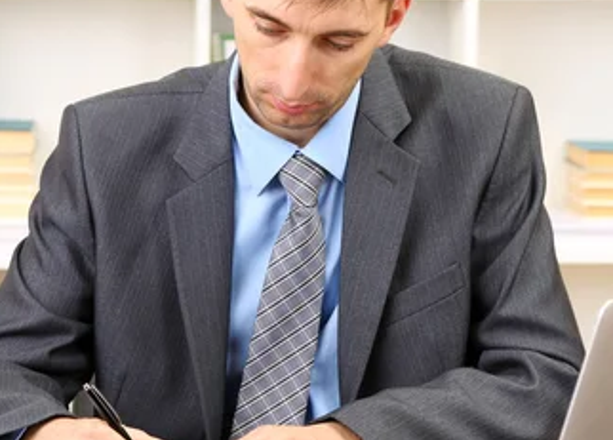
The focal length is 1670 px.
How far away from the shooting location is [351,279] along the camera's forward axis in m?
1.86

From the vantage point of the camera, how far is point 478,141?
76.4 inches

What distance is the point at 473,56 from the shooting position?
123 inches

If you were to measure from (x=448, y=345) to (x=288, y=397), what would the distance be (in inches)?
7.6

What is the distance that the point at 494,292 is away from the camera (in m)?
1.89

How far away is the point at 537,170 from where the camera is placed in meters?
1.97

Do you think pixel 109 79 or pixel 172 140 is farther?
pixel 109 79

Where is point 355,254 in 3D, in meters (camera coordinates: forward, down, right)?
(1.86, 0.04, 0.05)

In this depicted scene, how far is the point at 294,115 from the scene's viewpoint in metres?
1.79

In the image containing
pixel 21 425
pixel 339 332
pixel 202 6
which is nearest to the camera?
pixel 21 425

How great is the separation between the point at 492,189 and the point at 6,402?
0.62 metres

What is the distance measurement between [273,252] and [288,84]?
22cm

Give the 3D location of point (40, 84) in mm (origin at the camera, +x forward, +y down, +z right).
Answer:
(3280, -267, -524)

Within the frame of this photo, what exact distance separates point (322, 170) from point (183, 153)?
160 millimetres

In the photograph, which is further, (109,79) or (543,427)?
(109,79)

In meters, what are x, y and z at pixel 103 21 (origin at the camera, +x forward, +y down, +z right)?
(3.29, -0.39, -0.40)

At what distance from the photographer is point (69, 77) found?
3287mm

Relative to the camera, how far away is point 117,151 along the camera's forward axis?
1.91 meters

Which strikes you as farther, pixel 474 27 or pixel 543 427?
pixel 474 27

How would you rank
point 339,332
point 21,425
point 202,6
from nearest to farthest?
point 21,425, point 339,332, point 202,6

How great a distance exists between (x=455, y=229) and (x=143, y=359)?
1.26 ft

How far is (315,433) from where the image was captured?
5.20 feet

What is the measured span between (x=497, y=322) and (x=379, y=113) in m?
0.28
